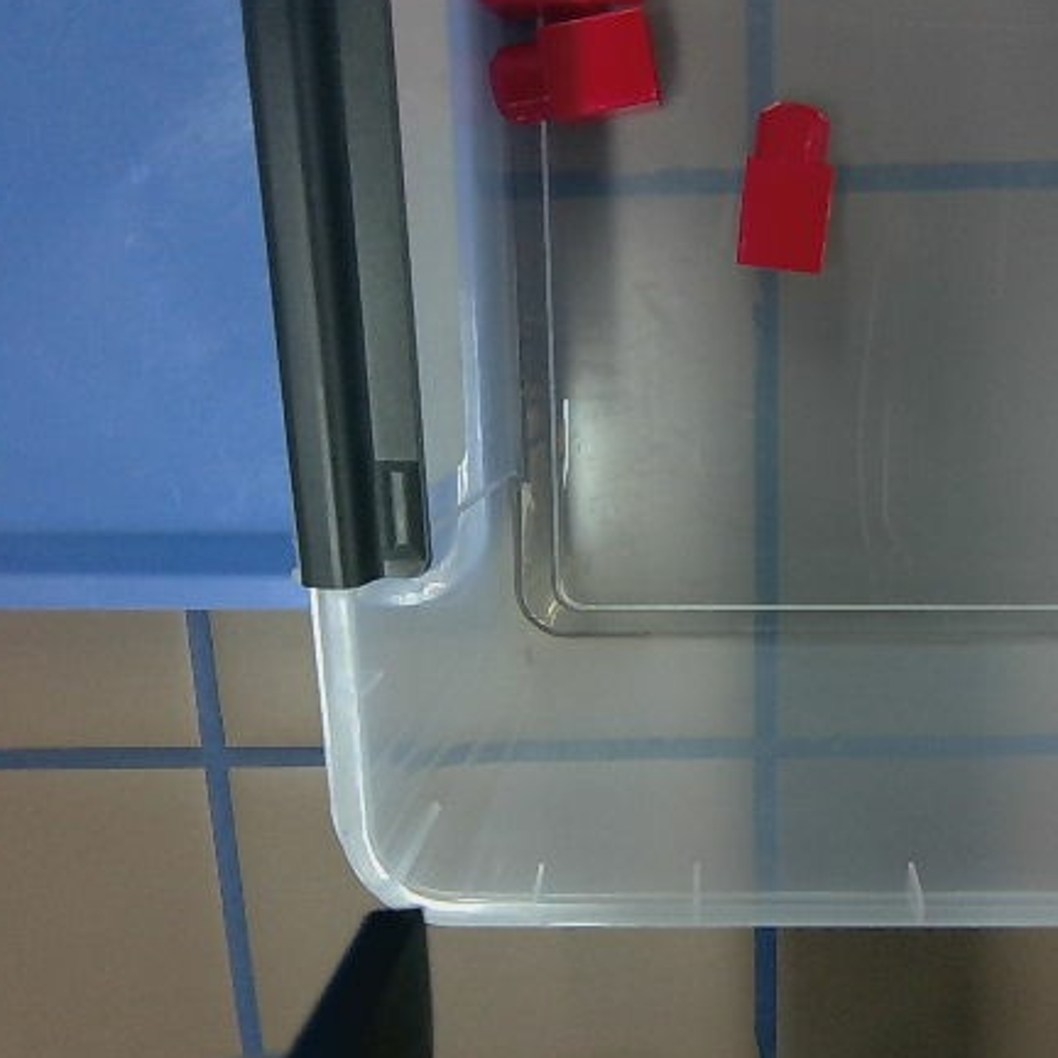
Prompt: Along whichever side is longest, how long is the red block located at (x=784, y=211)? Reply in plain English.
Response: Judging from the image, the red block located at (x=784, y=211) is about 0.057 m long.

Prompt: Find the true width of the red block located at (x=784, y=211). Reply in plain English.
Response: From the image, the width of the red block located at (x=784, y=211) is estimated at 0.031 m.

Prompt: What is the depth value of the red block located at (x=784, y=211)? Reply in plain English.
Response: Along the camera's viewing axis, the red block located at (x=784, y=211) is 0.396 m out.

